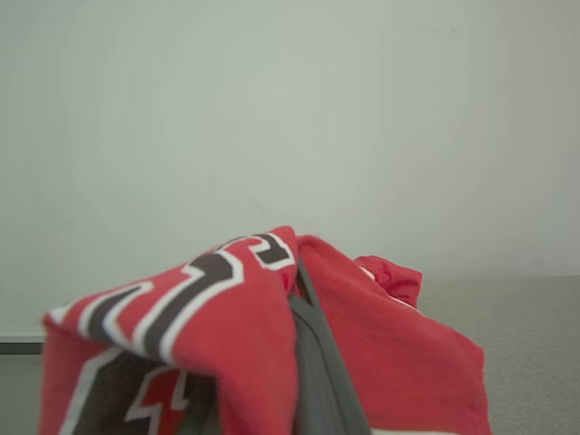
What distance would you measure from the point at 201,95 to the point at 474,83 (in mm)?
613

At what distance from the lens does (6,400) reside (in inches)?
23.22

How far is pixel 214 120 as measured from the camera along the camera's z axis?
0.644m

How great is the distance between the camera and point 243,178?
2.255 feet

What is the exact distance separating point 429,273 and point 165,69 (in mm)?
827

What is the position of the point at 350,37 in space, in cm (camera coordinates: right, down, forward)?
(12.3, -37.1, 63.7)

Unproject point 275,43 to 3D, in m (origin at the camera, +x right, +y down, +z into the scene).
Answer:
(-0.031, -0.351, 0.620)

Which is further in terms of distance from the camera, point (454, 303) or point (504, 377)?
point (454, 303)

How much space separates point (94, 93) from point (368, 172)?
0.613 metres

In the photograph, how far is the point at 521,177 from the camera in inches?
31.00

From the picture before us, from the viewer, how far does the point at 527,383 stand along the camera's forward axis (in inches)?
11.81

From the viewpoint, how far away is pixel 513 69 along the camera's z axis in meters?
0.699

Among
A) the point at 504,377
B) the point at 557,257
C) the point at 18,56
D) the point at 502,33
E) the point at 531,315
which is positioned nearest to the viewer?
the point at 504,377

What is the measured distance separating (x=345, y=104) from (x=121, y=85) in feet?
1.535

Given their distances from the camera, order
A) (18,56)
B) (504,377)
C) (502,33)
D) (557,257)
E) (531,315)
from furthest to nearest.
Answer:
1. (557,257)
2. (502,33)
3. (18,56)
4. (531,315)
5. (504,377)

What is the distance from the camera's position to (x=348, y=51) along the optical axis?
0.643 m

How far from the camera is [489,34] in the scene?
67.1cm

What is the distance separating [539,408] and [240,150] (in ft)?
2.081

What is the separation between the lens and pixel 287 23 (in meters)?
0.613

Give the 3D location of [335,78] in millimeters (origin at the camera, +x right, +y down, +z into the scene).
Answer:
(95, -295, 655)

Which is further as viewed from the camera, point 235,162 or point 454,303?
point 235,162

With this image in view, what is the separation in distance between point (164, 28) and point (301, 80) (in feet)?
0.936

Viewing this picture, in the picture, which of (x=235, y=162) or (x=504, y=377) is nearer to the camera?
(x=504, y=377)
